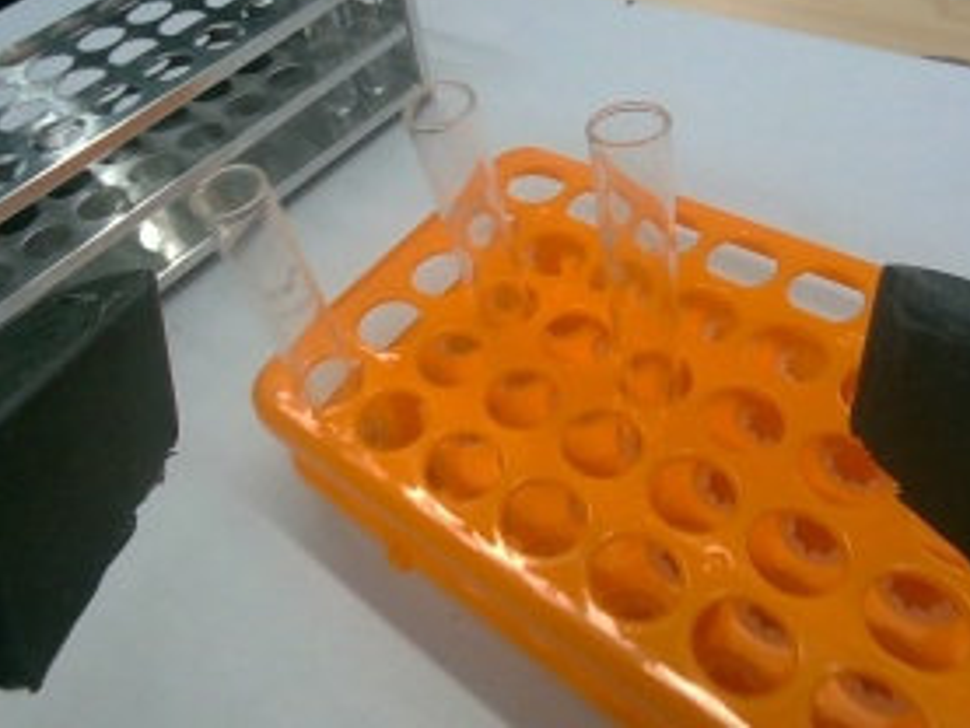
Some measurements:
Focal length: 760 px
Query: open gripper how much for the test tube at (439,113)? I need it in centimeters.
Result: Around 1.3 centimeters across.
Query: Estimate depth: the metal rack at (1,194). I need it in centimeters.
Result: Roughly 23.4 centimeters from the viewpoint.
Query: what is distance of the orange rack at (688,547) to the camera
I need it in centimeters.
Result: I'd estimate 15.1 centimeters.
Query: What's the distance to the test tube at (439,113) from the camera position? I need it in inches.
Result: The camera is 6.0 inches from the test tube at (439,113).
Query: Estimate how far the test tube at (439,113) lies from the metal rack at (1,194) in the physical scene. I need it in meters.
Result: Approximately 0.160 meters.
